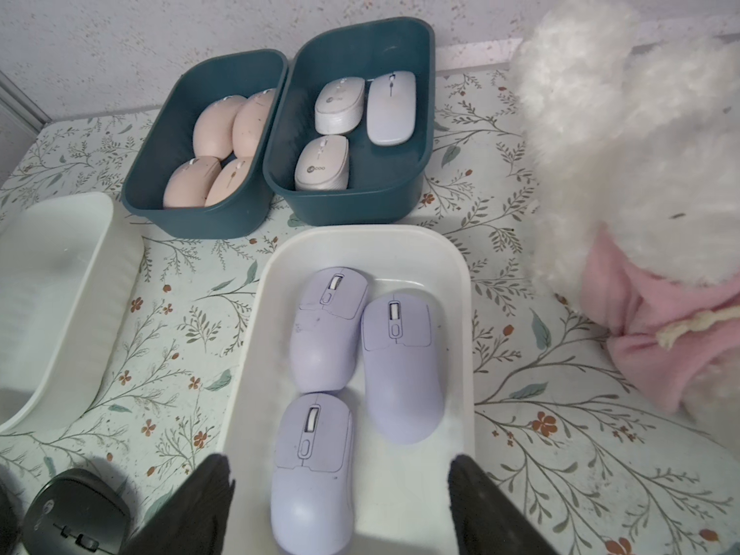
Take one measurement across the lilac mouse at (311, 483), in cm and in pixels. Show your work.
Physical size ≈ 5.6 cm
Opposite edges: (271, 483), (351, 483)
Apparent size = 351 − 271 = 80 px
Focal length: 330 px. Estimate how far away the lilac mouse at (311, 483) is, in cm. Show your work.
Distance from the camera = focal length × physical size ÷ apparent size = 330 × 5.6 ÷ 80 = 23.1 cm
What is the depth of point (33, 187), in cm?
54.7
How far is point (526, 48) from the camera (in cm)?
24.4
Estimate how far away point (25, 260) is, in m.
0.421
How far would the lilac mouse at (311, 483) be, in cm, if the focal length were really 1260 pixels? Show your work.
Distance from the camera = focal length × physical size ÷ apparent size = 1260 × 5.6 ÷ 80 = 88.2 cm
